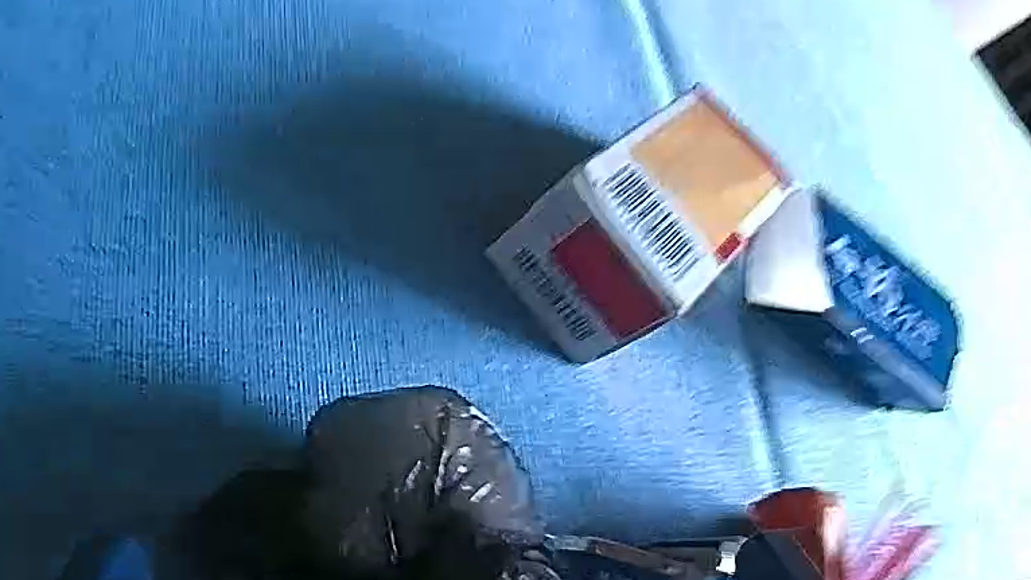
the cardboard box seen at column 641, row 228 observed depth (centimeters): 21.1
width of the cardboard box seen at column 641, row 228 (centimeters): 4.7
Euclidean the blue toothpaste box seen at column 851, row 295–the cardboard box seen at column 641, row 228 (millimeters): 108
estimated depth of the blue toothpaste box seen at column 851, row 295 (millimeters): 265
